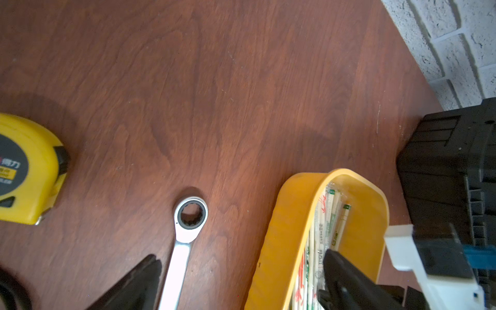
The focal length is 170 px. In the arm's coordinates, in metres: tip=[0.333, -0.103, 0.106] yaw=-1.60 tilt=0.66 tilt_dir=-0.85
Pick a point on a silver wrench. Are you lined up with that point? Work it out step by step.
Silver wrench: at (188, 229)
Where the gripper would land, going straight down: (203, 210)
Error right in the image ≈ -0.015 m
Error up in the image ≈ -0.013 m
Image right, in the arm's axes = (cos(yaw), sin(yaw)) = (cos(-1.60), sin(-1.60)) = (-0.029, -1.000)
Image up, in the arm's axes = (-sin(yaw), cos(yaw)) = (1.000, -0.029)
Move = error right × image right + error up × image up = -0.015 × (-0.029, -1.000) + (-0.013) × (1.000, -0.029) = (-0.013, 0.015) m
New position = tip + move = (0.333, -0.103) + (-0.013, 0.015) = (0.320, -0.088) m
Distance to move = √((-0.013)² + 0.015²) = 0.01985 m
Lined up (within 0.02 m)? 0.01985 < 0.02, so yes
